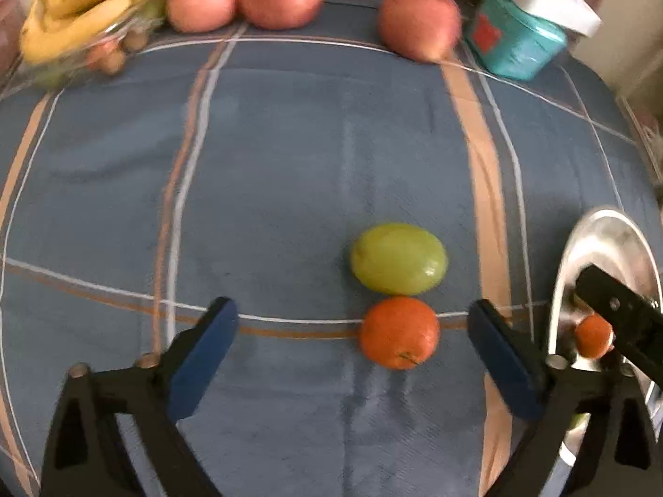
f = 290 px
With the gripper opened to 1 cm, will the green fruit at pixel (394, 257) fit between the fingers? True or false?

False.

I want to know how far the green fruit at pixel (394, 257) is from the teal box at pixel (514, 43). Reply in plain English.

Straight line: 24.9 cm.

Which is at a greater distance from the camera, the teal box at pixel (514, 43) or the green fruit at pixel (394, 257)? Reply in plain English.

The teal box is deeper.

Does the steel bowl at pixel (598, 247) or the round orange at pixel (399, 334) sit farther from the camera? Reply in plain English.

The steel bowl.

